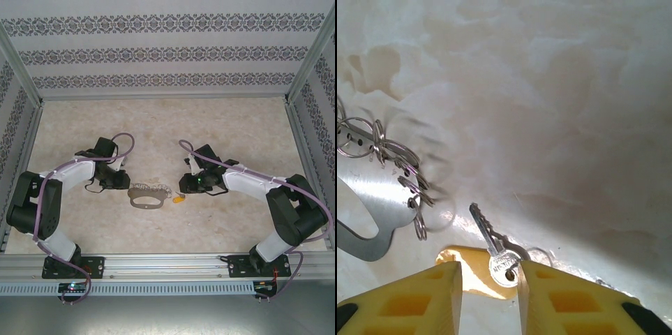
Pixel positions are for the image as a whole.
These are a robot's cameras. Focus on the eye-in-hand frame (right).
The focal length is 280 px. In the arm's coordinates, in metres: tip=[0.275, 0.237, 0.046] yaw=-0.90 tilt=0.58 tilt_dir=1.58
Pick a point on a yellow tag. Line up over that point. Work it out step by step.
Yellow tag: pixel (474, 276)
Spot straight below the gripper: (525, 240)
Error right in the image ≈ -0.027 m
Error up in the image ≈ -0.023 m
Image right, in the arm's axes = (cos(yaw), sin(yaw)) = (cos(-0.90), sin(-0.90)) = (0.622, -0.783)
Image up, in the arm's axes = (-sin(yaw), cos(yaw)) = (0.783, 0.622)
Move = error right * image right + error up * image up = -0.027 * (0.622, -0.783) + (-0.023) * (0.783, 0.622) = (-0.035, 0.007) m
New position = tip + move = (0.275, 0.237) + (-0.035, 0.007) = (0.240, 0.244) m
Distance to move = sqrt((-0.035)^2 + 0.007^2) = 0.036 m
Lined up before moving (within 0.02 m)? 0.036 >= 0.02, so no
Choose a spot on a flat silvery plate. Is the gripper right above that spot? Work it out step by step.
Flat silvery plate: pixel (387, 193)
Spot straight below the gripper: (525, 240)
Error right in the image ≈ -0.083 m
Error up in the image ≈ 0.015 m
Image right, in the arm's axes = (cos(yaw), sin(yaw)) = (cos(-0.90), sin(-0.90)) = (0.622, -0.783)
Image up, in the arm's axes = (-sin(yaw), cos(yaw)) = (0.783, 0.622)
Move = error right * image right + error up * image up = -0.083 * (0.622, -0.783) + 0.015 * (0.783, 0.622) = (-0.040, 0.074) m
New position = tip + move = (0.275, 0.237) + (-0.040, 0.074) = (0.235, 0.311) m
Distance to move = sqrt((-0.040)^2 + 0.074^2) = 0.084 m
Lined up (within 0.02 m)? 0.084 >= 0.02, so no
